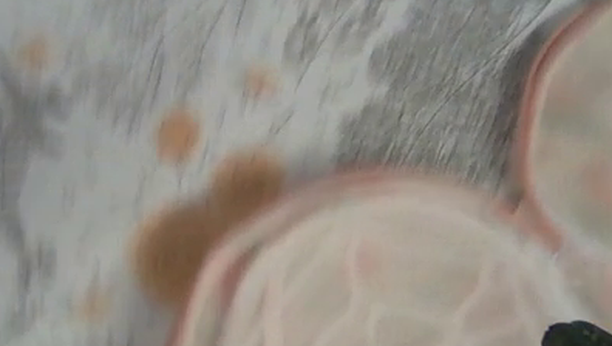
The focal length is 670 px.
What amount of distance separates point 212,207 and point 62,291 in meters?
0.071

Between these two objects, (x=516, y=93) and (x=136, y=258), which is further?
(x=516, y=93)

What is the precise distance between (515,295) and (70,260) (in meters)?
0.180

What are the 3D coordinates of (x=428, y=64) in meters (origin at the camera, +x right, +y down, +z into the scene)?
(0.057, -0.052, 0.325)

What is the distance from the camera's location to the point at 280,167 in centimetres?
29.9

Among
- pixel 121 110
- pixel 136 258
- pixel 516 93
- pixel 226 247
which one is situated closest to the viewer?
pixel 226 247

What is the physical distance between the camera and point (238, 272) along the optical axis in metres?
0.244

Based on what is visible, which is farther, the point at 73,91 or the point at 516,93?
the point at 516,93

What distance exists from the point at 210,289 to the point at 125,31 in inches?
5.52

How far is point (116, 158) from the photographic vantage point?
0.290 metres

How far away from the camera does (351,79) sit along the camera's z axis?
0.318 metres

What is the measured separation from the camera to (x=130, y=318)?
0.270 m

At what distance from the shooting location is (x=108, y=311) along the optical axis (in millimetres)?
269

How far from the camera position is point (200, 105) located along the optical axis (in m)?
0.303

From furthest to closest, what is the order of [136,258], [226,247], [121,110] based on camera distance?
[121,110]
[136,258]
[226,247]

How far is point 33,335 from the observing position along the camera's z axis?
0.859 feet

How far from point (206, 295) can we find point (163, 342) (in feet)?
0.147

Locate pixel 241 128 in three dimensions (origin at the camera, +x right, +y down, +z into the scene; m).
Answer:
(-0.030, -0.020, 0.302)

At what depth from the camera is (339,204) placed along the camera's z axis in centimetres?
25.7

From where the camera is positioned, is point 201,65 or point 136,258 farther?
point 201,65

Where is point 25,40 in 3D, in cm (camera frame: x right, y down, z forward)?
(-13.4, -6.3, 30.2)

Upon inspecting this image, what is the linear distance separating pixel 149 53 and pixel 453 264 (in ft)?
0.536

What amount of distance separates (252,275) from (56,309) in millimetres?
86
